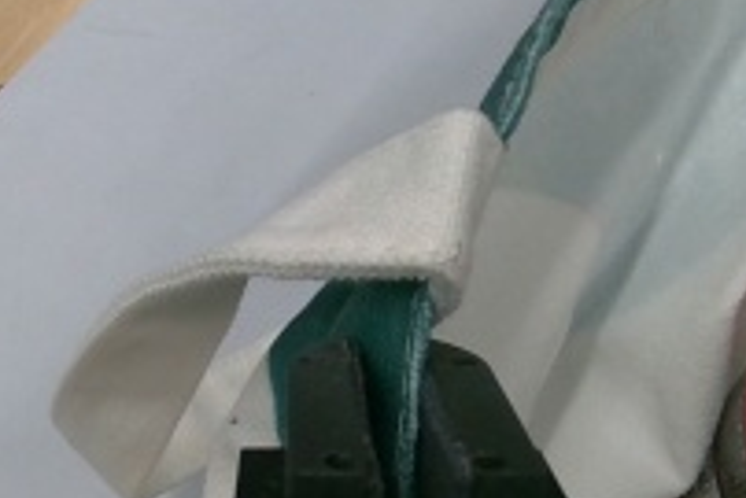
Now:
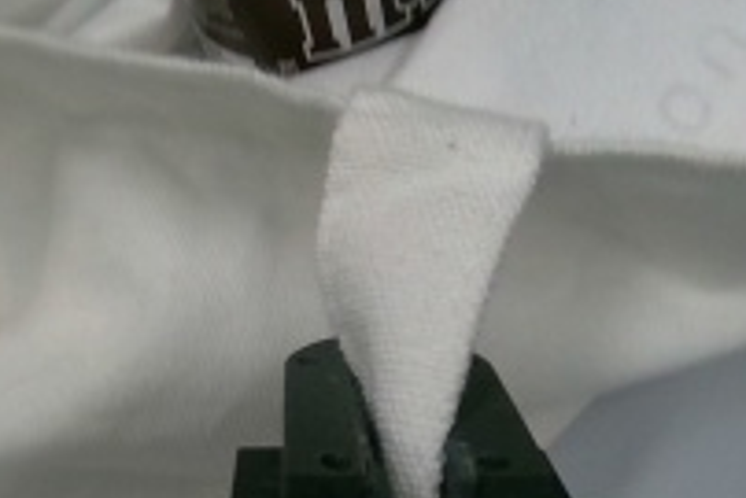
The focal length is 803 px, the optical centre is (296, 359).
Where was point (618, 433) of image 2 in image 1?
out of view
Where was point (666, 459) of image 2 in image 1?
out of view
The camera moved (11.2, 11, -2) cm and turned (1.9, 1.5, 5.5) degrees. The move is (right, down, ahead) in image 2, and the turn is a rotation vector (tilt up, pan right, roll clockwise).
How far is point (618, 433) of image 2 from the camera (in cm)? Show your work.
Match in image 1: out of view, so can't triangulate
Depth by eye ≈ 15.8 cm
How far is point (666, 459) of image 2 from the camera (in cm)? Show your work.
Match in image 1: out of view, so can't triangulate
Depth by eye ≈ 15.4 cm
